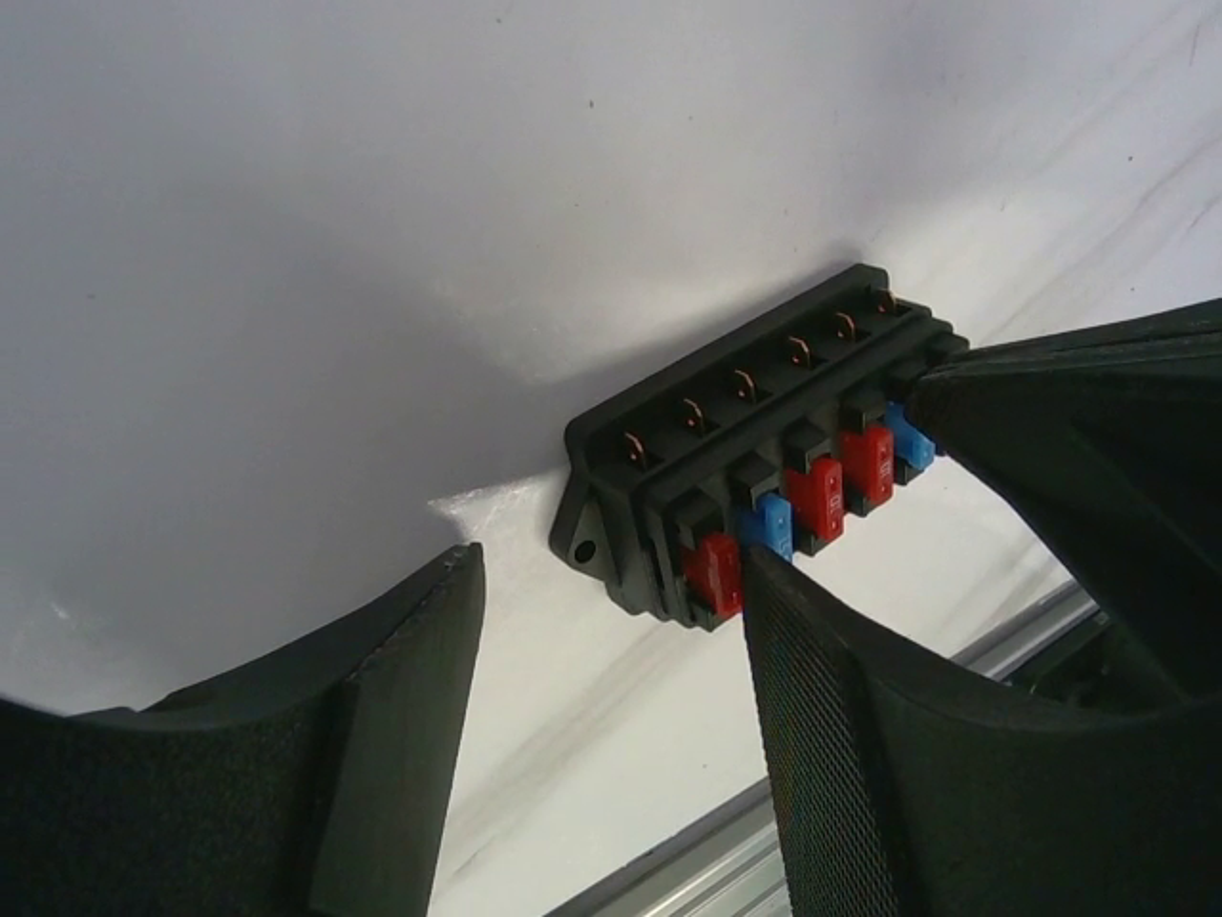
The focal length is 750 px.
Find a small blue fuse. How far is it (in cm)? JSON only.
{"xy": [766, 526], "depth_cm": 14.3}
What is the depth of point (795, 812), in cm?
10.4
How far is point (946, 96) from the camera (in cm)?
18.2
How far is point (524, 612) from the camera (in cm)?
16.5
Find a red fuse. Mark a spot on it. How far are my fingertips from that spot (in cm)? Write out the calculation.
Where the fingertips would meet: at (580, 552), depth ≈ 15.0 cm
Red fuse: at (711, 568), depth ≈ 14.0 cm
Ahead = object depth - fingertip depth = 14.0 - 15.0 = -1.0 cm
Right of the fingertips ≈ 2.5 cm
Down from the fingertips ≈ 0.2 cm
Distance = sqrt(ahead^2 + right^2 + down^2) = sqrt((-1.0)^2 + 2.5^2 + 0.2^2) = 2.7 cm
